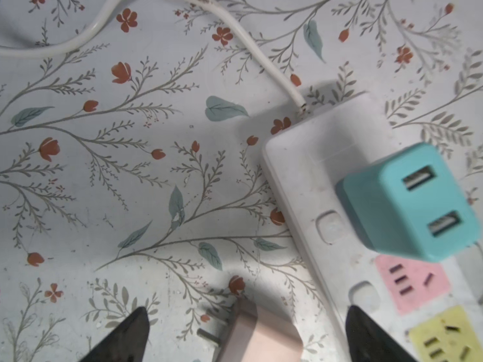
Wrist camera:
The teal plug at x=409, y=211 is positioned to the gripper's right.
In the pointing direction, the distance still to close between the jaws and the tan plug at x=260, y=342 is 17 mm.
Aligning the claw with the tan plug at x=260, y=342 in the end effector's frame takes 9 mm to the right and 43 mm down.
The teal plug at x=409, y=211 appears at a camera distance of 82 mm.
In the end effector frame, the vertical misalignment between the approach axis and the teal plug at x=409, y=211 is 46 mm up.
